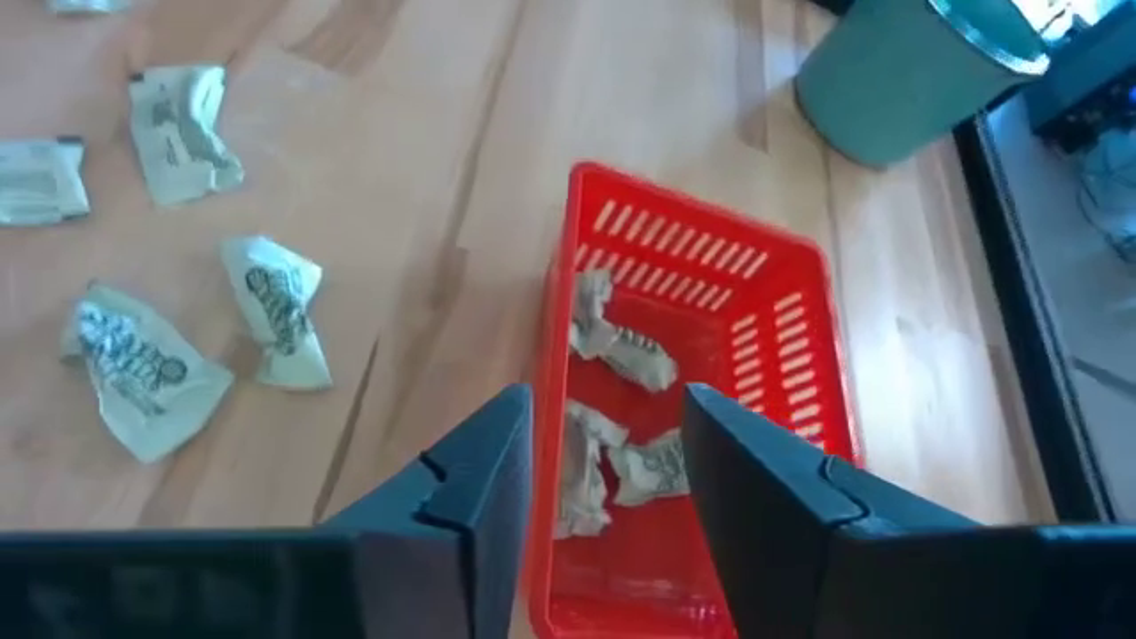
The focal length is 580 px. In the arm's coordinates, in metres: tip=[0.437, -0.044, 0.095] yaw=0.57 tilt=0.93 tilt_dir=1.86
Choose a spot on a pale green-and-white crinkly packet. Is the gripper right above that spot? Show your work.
Pale green-and-white crinkly packet: pixel (190, 167)
Going straight down, the gripper lands at: (539, 477)
Offset right in the picture ≈ -0.118 m
Offset up in the picture ≈ 0.108 m
Picture right, in the arm's axes = (cos(yaw), sin(yaw)) = (cos(0.57), sin(0.57)) = (0.842, 0.540)
Picture up, in the arm's axes = (-sin(yaw), cos(yaw)) = (-0.540, 0.842)
Move = offset right × picture right + offset up × picture up = -0.118 × (0.842, 0.540) + 0.108 × (-0.540, 0.842) = (-0.158, 0.027) m
Target = tip + move = (0.437, -0.044) + (-0.158, 0.027) = (0.279, -0.017) m
Length of the move = √((-0.158)² + 0.027²) = 0.160 m
Lined up (within 0.02 m)? 0.160 ≥ 0.02, so no
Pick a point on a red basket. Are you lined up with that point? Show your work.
Red basket: pixel (719, 277)
Going straight down, the gripper lands at: (539, 477)
Offset right in the picture ≈ 0.087 m
Offset up in the picture ≈ 0.099 m
Picture right, in the arm's axes = (cos(yaw), sin(yaw)) = (cos(0.57), sin(0.57)) = (0.842, 0.540)
Picture up, in the arm's axes = (-sin(yaw), cos(yaw)) = (-0.540, 0.842)
Move = offset right × picture right + offset up × picture up = 0.087 × (0.842, 0.540) + 0.099 × (-0.540, 0.842) = (0.020, 0.130) m
Target = tip + move = (0.437, -0.044) + (0.020, 0.130) = (0.457, 0.086) m
Length of the move = √(0.020² + 0.130²) = 0.132 m
Lined up (within 0.02 m)? 0.132 ≥ 0.02, so no
